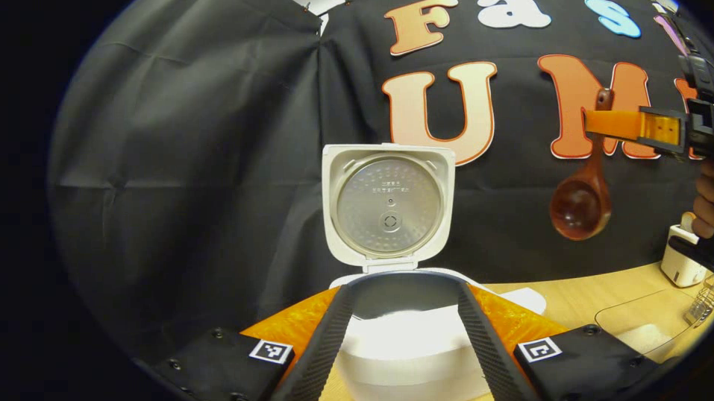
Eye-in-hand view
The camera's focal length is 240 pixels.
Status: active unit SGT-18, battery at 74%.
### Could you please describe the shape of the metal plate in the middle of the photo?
The metal plate is round, like a disc.

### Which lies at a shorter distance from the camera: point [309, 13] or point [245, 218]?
point [245, 218]

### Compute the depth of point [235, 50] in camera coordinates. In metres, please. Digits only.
0.541

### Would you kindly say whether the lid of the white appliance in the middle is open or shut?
It is open

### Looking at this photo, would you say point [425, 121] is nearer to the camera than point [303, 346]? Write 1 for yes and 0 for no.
0

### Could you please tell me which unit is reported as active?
The active unit is SGT-18.

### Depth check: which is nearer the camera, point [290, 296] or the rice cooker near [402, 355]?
rice cooker near [402, 355]

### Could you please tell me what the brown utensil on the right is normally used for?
Scooping or serving food

